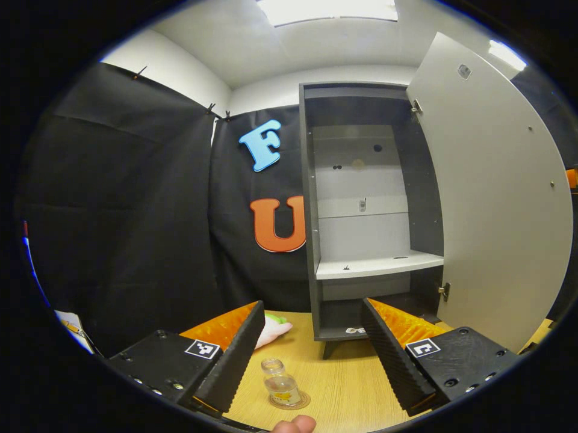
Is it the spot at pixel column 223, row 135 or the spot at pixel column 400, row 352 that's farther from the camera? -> spot at pixel column 223, row 135
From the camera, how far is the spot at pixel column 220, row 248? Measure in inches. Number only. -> 37.4
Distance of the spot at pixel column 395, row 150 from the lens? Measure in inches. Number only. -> 25.2
